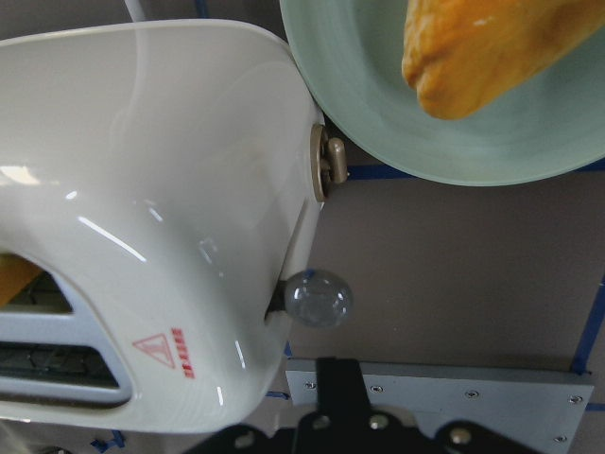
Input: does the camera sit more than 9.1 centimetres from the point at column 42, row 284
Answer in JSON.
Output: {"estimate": true}
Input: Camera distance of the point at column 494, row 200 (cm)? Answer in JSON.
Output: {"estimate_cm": 26.8}
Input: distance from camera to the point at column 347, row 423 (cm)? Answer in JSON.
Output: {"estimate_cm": 11.5}
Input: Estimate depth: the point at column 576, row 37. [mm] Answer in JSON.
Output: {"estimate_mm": 179}
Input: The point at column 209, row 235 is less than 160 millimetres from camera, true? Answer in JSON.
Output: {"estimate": true}
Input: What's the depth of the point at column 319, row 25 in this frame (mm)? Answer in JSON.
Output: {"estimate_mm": 209}
